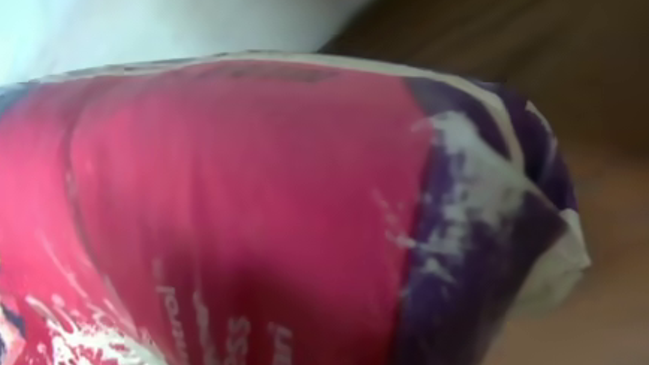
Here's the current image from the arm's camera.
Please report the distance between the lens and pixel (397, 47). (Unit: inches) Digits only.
9.4
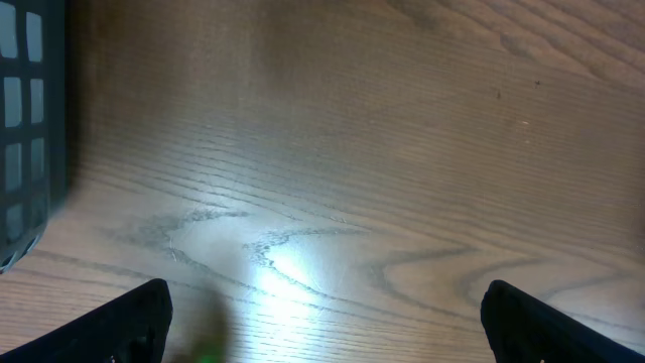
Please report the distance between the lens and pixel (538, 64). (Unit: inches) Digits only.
11.4
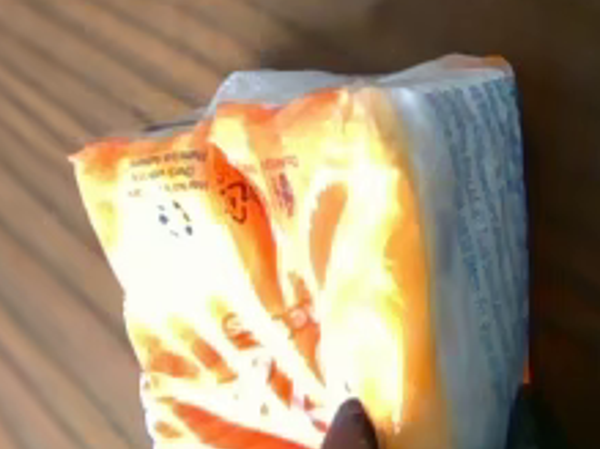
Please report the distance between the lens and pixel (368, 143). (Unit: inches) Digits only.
2.9
